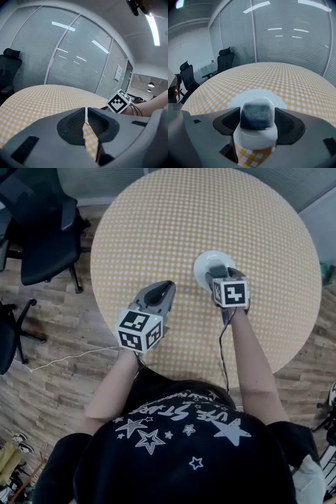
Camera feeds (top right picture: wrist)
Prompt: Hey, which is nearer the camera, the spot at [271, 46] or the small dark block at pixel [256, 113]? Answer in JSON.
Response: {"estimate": "small dark block at pixel [256, 113]"}

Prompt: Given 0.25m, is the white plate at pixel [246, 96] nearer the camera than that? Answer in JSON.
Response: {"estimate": true}

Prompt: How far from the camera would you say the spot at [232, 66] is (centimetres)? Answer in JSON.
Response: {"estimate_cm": 130.8}

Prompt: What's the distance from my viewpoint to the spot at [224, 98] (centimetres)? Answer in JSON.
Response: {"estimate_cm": 16.6}

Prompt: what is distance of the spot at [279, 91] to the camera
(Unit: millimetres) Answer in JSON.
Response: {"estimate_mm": 161}

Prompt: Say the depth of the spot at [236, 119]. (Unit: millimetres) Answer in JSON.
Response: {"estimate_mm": 73}

